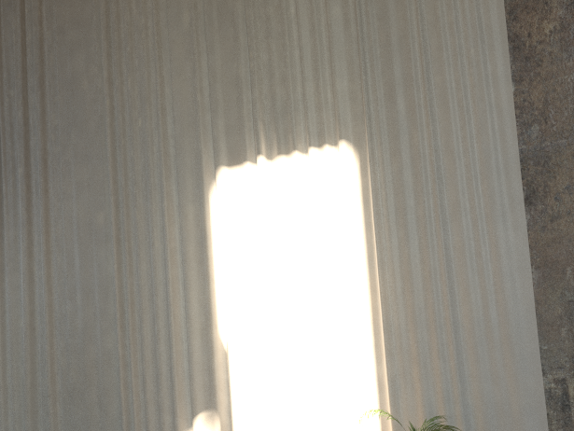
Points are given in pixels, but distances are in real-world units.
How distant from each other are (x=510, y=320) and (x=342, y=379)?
6.41ft

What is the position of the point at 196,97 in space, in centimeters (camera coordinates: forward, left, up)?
(1037, 107, 139)

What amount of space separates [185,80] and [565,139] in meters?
4.67

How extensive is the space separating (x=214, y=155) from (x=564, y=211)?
416cm

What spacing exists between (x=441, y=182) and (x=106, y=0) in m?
5.25

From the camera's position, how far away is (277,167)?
970 cm

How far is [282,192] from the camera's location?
378 inches

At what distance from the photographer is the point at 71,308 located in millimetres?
10758

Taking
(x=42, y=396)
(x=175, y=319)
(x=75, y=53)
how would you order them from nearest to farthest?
1. (x=175, y=319)
2. (x=42, y=396)
3. (x=75, y=53)

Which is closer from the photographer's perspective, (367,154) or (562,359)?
(562,359)

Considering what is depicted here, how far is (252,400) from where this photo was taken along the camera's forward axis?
9.29m

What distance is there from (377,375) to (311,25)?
4.07 meters

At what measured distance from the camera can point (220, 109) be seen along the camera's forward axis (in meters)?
10.2

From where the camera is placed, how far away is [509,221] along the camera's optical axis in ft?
27.3

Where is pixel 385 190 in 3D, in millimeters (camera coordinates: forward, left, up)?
(9002, -1075, 266)

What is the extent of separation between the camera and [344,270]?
908 cm

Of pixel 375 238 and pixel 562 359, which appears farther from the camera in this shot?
pixel 375 238

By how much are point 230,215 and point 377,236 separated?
194 cm

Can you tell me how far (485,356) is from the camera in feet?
26.7

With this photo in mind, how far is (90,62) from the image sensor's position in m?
11.3

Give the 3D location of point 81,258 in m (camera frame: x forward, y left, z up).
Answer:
(10.78, 2.61, -0.57)

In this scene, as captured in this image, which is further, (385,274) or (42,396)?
(42,396)

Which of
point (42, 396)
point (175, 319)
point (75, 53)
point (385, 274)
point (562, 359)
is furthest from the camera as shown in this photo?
point (75, 53)
